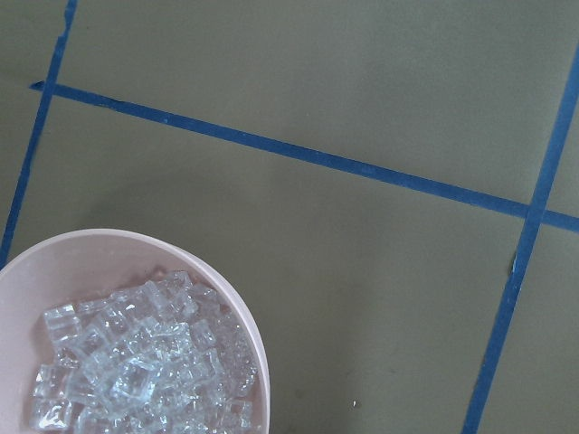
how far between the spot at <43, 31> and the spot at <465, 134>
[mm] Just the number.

362

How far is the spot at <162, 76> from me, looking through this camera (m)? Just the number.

0.344

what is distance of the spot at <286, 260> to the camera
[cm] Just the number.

32.5

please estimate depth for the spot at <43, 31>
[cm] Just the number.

36.4

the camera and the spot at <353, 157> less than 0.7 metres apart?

yes

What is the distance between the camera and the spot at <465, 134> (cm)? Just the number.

30.5

